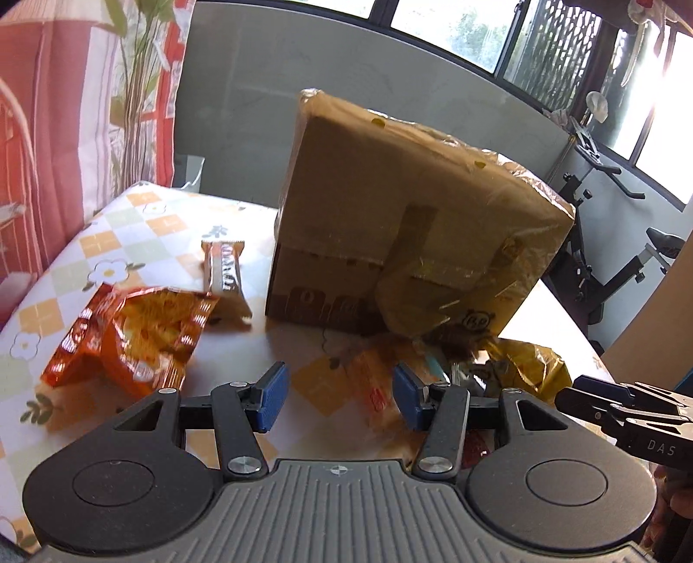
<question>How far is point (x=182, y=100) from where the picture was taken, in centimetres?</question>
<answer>About 110.8 centimetres.</answer>
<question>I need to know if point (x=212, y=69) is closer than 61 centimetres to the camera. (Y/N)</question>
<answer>N.</answer>
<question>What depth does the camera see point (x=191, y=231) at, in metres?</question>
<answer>About 0.426 metres.</answer>
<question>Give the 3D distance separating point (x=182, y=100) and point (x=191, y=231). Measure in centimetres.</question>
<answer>About 112.7 centimetres.</answer>
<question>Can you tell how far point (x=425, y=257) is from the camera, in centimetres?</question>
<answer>About 29.3 centimetres.</answer>
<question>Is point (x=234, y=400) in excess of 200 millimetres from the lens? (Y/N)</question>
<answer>N.</answer>
